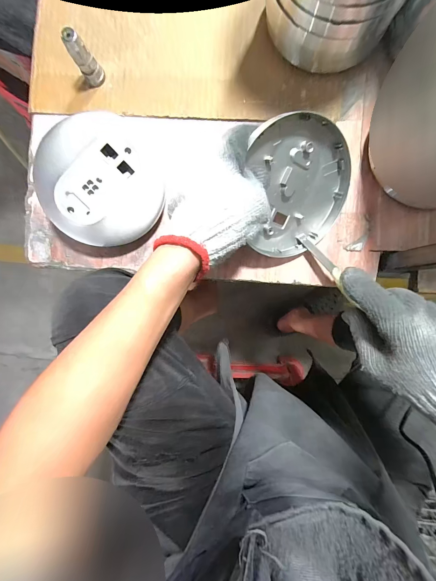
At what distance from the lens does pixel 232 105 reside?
327mm

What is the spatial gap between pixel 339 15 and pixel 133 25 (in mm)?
235

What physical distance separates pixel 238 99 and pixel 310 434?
0.47m

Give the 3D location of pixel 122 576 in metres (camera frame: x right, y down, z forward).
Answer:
(-0.073, 0.218, 0.208)

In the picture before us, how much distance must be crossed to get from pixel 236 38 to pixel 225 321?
816 millimetres

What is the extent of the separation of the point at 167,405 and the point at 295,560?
6.89 inches

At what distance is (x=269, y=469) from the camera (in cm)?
34.1

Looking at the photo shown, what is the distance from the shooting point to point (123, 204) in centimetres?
30.3

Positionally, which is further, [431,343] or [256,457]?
[256,457]

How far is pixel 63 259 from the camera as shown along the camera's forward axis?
340 mm

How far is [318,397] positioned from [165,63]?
54.7 cm

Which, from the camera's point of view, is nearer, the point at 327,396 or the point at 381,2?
the point at 381,2

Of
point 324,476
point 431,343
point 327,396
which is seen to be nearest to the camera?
point 431,343

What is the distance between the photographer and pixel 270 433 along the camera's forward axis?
39.5 cm

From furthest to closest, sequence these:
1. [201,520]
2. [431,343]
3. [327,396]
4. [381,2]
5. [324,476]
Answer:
[327,396], [324,476], [201,520], [381,2], [431,343]

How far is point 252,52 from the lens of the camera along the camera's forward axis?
0.32 m

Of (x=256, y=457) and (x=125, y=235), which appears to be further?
(x=256, y=457)

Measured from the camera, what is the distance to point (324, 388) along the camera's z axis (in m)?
0.50

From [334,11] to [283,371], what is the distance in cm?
76.2

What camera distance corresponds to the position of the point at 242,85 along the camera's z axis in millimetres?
325

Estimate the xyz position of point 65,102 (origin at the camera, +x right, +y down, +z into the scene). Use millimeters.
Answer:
(-188, -231, 336)

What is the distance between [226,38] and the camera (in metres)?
0.33

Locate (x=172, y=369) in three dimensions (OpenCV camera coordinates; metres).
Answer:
(-0.051, 0.088, 0.306)
